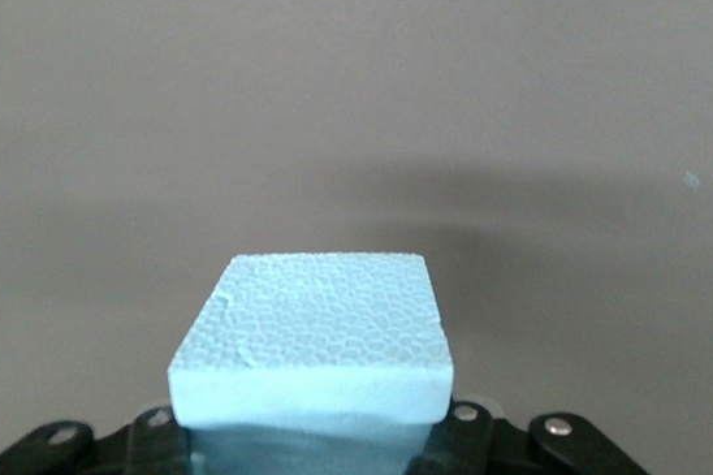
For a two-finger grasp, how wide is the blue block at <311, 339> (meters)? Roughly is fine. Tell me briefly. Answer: From the image, the width of the blue block at <311, 339> is estimated at 0.06 meters.
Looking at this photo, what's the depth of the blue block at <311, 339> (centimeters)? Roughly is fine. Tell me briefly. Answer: The blue block at <311, 339> appears at a camera distance of 12 centimeters.
